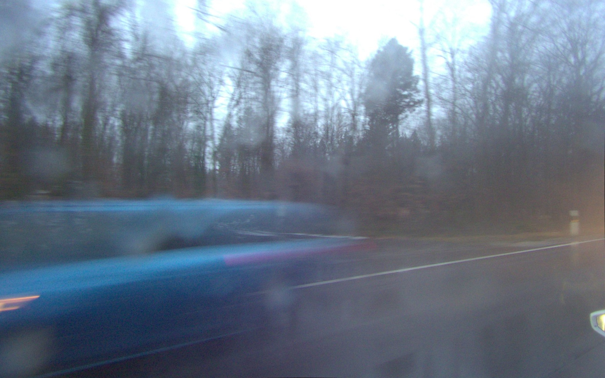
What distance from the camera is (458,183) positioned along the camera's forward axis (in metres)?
25.9

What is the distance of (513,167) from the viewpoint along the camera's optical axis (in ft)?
82.9

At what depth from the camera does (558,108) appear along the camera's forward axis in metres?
18.8

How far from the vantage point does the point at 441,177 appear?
27799 mm

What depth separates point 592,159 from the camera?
3025 cm

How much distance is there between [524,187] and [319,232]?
27.7 metres

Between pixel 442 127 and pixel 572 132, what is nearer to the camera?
pixel 442 127

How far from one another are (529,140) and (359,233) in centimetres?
2477

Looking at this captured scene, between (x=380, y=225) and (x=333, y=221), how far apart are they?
0.78 metres

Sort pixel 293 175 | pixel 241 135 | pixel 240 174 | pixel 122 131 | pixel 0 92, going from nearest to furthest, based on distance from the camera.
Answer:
pixel 0 92 < pixel 293 175 < pixel 241 135 < pixel 122 131 < pixel 240 174

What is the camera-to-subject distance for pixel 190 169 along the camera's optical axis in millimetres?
17896

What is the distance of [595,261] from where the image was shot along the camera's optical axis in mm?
6845

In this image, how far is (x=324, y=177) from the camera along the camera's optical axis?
3817 cm

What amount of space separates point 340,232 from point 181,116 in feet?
60.0

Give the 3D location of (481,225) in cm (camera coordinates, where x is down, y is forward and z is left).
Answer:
(200, 1883, -1075)

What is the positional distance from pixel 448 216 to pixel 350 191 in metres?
22.5

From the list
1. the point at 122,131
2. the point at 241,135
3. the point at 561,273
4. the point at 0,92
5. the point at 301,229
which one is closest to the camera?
the point at 301,229

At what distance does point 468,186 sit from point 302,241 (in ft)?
75.9

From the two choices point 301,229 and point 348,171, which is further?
point 348,171

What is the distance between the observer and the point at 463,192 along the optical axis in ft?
75.5

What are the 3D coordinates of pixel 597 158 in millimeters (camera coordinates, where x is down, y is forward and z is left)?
(-3031, 30016, -28334)

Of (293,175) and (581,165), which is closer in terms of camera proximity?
(293,175)

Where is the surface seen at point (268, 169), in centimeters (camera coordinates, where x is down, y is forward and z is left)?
(-165, 2421, 282)
